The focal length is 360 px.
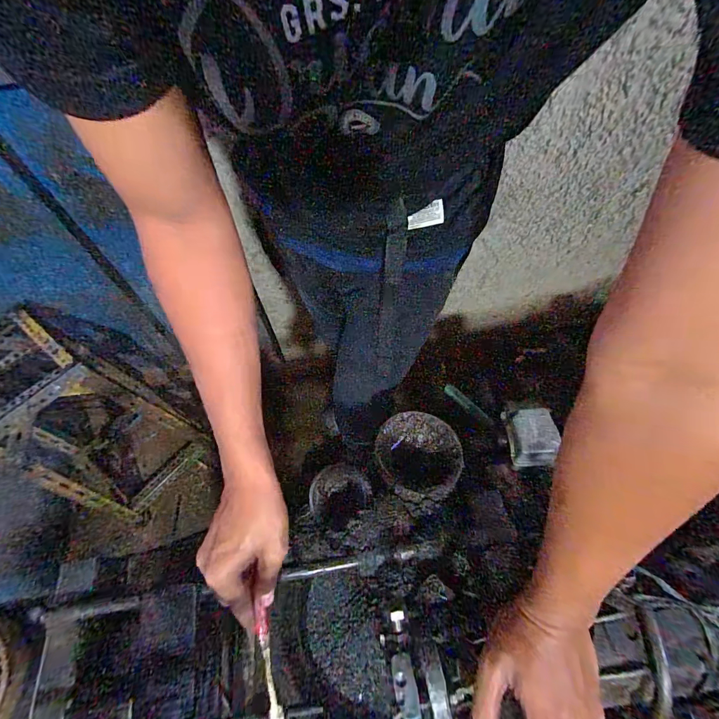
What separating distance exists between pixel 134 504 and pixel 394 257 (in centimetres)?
106.9

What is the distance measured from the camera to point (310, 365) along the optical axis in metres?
0.541

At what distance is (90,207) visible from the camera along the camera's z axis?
0.783 meters

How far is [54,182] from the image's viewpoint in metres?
0.705

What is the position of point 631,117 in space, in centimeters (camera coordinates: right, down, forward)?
(54.6, -48.5, 73.1)

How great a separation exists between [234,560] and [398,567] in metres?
0.186

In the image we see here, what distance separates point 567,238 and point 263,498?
104.2 centimetres

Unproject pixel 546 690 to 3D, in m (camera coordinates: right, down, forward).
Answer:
(0.140, 0.248, 0.273)

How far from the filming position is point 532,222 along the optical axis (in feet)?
3.062

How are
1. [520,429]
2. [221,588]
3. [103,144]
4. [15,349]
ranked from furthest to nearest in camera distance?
[15,349], [520,429], [221,588], [103,144]

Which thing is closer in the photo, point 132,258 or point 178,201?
point 178,201

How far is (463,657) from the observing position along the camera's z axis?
329 millimetres

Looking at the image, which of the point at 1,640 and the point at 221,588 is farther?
the point at 1,640

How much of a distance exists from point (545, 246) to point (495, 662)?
999 millimetres

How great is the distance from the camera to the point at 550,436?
515 millimetres

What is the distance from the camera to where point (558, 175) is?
0.829m

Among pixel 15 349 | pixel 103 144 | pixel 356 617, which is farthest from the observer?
pixel 15 349

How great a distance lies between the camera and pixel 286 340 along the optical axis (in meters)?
0.527

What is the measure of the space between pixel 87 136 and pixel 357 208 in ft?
0.788

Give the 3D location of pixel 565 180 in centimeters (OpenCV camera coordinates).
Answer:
(47.2, -41.1, 83.7)

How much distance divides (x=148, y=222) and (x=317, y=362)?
294 mm

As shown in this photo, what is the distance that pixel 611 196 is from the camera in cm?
89.5

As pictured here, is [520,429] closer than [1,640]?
Yes
